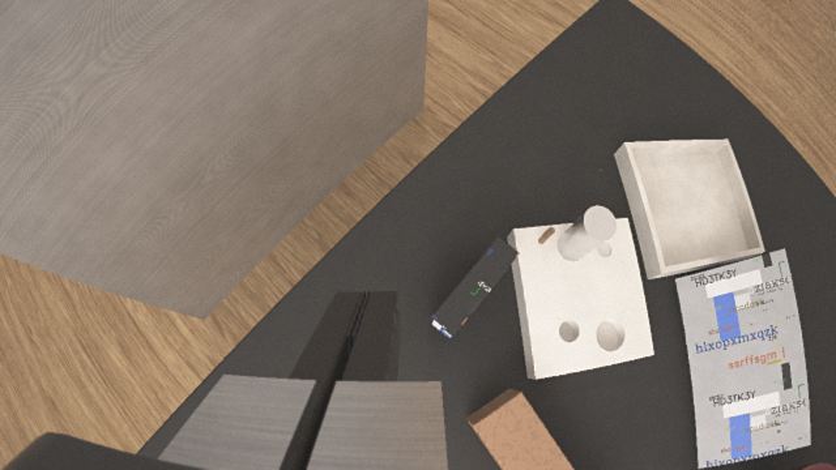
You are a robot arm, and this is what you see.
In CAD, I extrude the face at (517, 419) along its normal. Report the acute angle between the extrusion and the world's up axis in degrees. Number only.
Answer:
0
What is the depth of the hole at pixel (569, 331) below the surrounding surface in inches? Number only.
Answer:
0.5
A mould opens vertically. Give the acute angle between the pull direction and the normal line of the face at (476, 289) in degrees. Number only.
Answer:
0
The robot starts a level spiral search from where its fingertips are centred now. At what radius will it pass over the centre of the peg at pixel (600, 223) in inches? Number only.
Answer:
6.4
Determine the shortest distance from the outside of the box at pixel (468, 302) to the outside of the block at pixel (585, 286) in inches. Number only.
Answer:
0.3
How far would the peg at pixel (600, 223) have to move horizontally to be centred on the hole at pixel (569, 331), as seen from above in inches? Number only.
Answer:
2.7
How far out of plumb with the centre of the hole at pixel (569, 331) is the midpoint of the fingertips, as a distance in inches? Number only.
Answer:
5.4
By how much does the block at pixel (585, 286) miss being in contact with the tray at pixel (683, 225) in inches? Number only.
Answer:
0.8
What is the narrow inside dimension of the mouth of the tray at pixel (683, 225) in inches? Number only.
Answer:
4.5
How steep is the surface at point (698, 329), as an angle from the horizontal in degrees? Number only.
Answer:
37
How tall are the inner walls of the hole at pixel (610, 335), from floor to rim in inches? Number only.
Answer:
0.5
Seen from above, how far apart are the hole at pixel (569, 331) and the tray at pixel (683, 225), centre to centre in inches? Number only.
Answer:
7.5
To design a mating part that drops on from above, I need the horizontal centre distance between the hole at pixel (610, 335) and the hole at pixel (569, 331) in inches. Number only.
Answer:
1.4
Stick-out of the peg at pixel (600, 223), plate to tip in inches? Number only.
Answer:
2.3
